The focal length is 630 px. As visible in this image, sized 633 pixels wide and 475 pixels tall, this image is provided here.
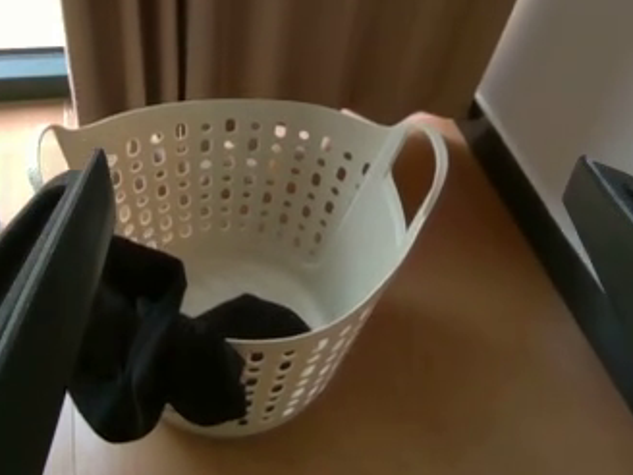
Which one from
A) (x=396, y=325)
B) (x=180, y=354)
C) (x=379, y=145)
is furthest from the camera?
(x=396, y=325)

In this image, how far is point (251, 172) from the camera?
92.4 cm

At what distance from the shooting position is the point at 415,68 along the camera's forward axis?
4.010ft

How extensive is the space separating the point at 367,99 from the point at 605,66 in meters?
0.446

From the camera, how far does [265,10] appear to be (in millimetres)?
962

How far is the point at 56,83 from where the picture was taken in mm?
1219

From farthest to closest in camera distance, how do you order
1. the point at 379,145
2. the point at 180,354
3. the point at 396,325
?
1. the point at 396,325
2. the point at 379,145
3. the point at 180,354

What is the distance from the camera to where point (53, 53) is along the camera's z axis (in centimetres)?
124.3

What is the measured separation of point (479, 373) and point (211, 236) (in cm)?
47.1

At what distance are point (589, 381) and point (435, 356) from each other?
9.80 inches

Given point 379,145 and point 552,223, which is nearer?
point 379,145

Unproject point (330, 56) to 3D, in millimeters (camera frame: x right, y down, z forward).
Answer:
(28, -325, 1114)

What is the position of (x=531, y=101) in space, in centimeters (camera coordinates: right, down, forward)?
(39.7, -25.1, 115.3)

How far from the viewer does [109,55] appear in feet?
3.238

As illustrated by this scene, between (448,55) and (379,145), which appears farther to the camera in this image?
(448,55)

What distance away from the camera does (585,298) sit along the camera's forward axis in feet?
3.443

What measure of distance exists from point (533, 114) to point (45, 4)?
0.962 m

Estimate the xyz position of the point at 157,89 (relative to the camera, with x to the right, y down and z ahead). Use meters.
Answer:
(-0.265, -0.250, 1.041)

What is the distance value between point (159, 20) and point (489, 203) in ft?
2.307

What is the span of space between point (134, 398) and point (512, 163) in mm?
887

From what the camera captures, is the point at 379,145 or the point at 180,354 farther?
the point at 379,145

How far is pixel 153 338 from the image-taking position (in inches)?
21.98

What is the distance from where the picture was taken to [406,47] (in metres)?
1.168
